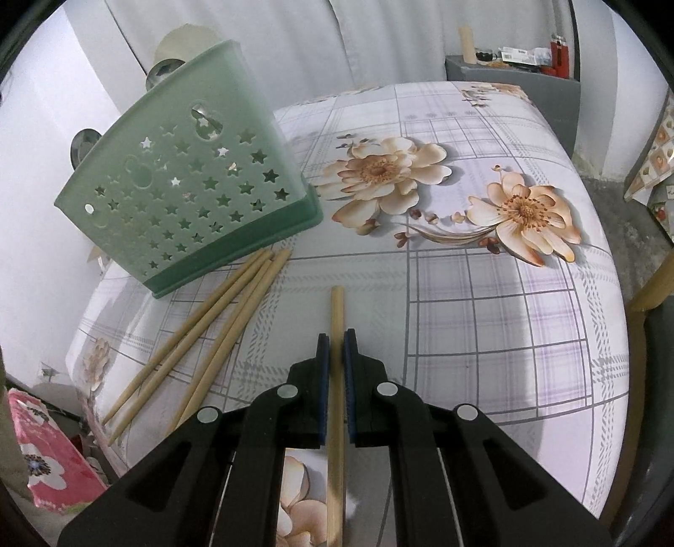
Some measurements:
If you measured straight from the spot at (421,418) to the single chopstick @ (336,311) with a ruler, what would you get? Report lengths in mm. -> 86
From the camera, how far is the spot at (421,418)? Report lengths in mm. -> 61
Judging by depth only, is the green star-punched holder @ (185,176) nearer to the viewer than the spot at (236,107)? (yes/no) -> No.
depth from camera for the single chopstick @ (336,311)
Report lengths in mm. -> 141
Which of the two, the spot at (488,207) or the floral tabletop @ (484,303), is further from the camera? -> spot at (488,207)
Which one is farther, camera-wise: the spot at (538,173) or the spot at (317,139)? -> spot at (317,139)
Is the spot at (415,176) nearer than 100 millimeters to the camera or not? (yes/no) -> No.
